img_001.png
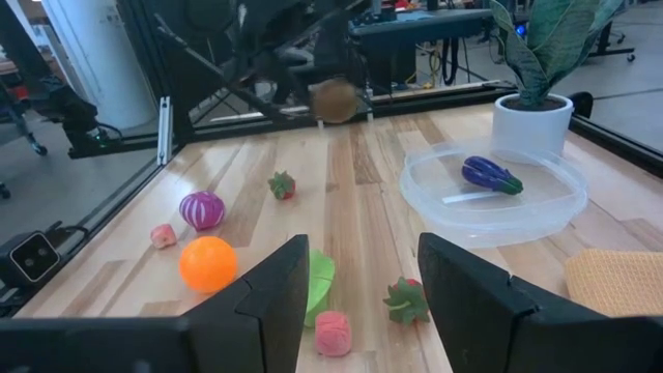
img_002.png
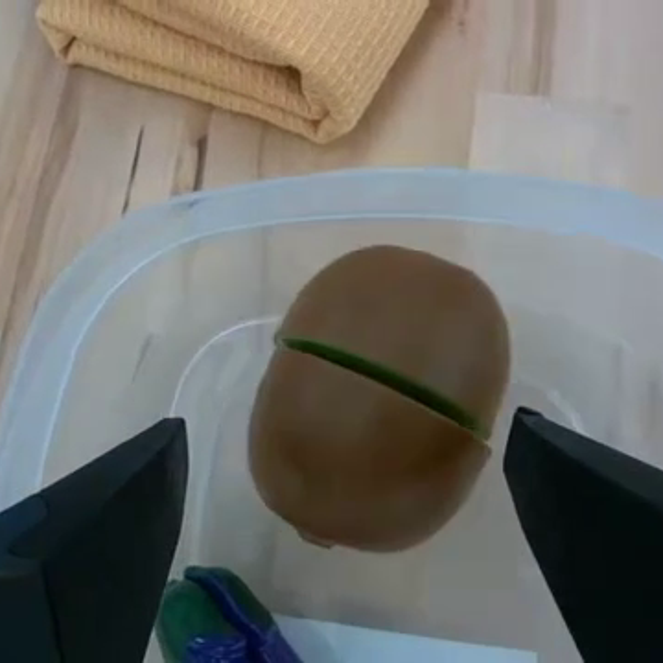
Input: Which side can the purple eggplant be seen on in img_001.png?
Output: right
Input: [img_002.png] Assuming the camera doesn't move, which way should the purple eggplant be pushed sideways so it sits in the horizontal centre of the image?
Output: right
